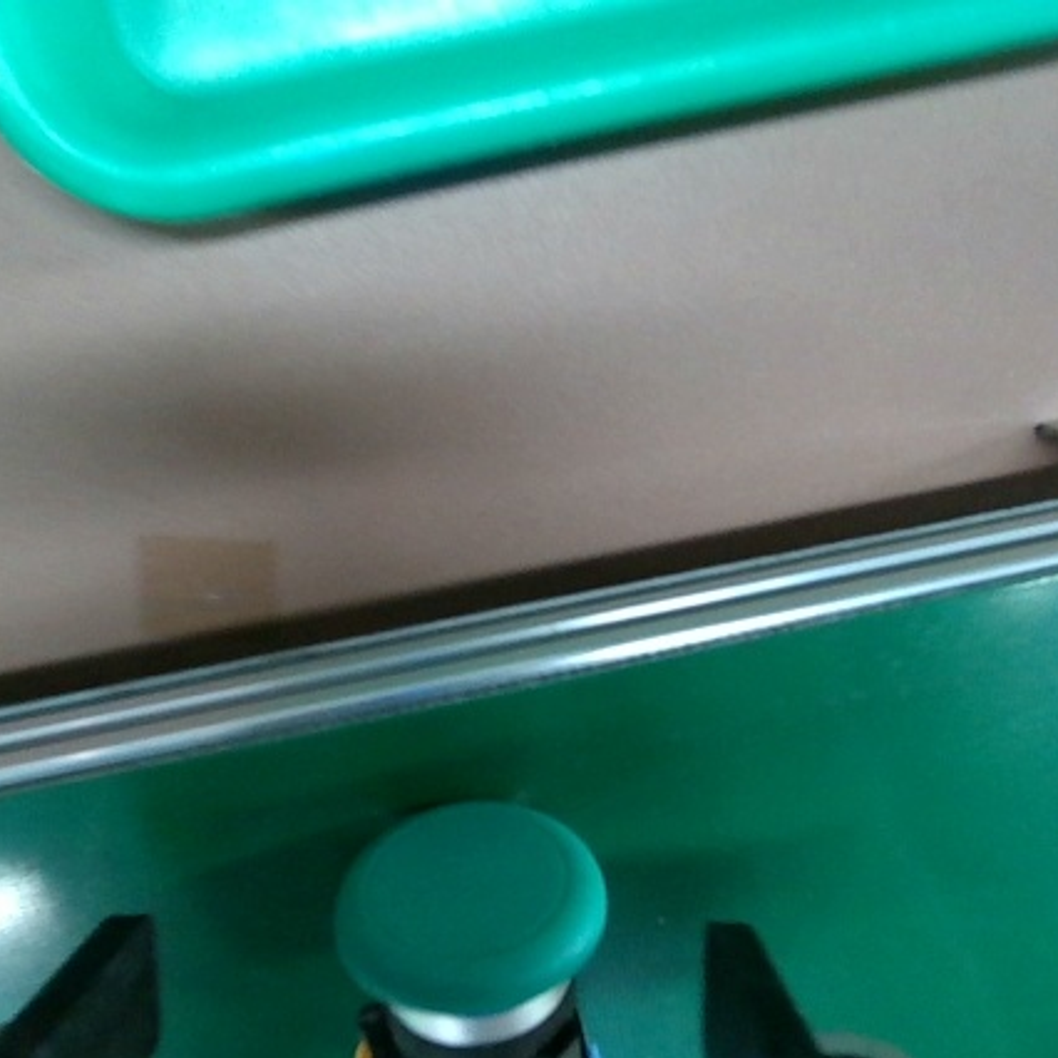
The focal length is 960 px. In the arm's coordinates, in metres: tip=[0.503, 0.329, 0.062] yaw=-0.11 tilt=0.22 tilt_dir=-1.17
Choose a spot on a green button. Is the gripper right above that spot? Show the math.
Green button: pixel (473, 907)
Where the gripper would land: (439, 949)
Offset right in the picture ≈ 0.005 m
Offset up in the picture ≈ 0.017 m
Picture right, in the arm's axes = (cos(yaw), sin(yaw)) = (cos(-0.11), sin(-0.11)) = (0.994, -0.110)
Picture up, in the arm's axes = (-sin(yaw), cos(yaw)) = (0.110, 0.994)
Move = offset right · picture right + offset up · picture up = 0.005 · (0.994, -0.110) + 0.017 · (0.110, 0.994) = (0.007, 0.016) m
Target = tip + move = (0.503, 0.329) + (0.007, 0.016) = (0.510, 0.345) m
Length of the move = √(0.007² + 0.016²) = 0.017 m
Lined up (within 0.02 m)? 0.017 < 0.02, so yes
